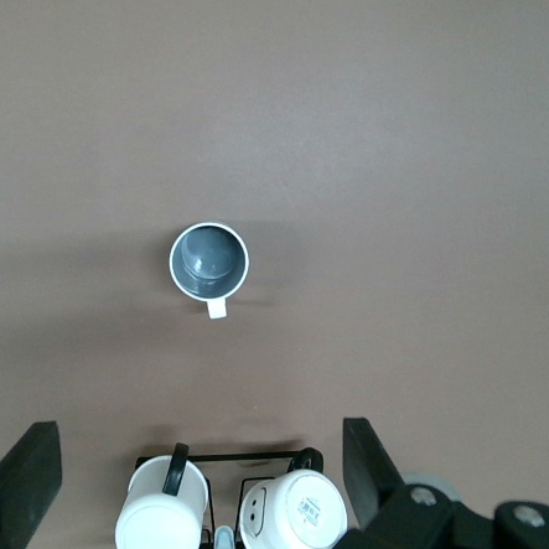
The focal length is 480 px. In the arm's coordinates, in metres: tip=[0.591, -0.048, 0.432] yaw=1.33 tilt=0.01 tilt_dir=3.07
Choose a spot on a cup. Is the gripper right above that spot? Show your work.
Cup: pixel (210, 258)
Spot straight below the gripper: (222, 262)
Error right in the picture: about -0.015 m
Error up in the picture: about 0.006 m
Picture right, in the arm's axes = (cos(yaw), sin(yaw)) = (cos(1.33), sin(1.33)) = (0.238, 0.971)
Picture up, in the arm's axes = (-sin(yaw), cos(yaw)) = (-0.971, 0.238)
Move = error right * picture right + error up * picture up = -0.015 * (0.238, 0.971) + 0.006 * (-0.971, 0.238) = (-0.009, -0.013) m
Goal = tip + move = (0.591, -0.048) + (-0.009, -0.013) = (0.582, -0.061) m
Length of the move = sqrt((-0.009)^2 + (-0.013)^2) = 0.016 m
Lined up (within 0.02 m)? 0.016 < 0.02, so yes
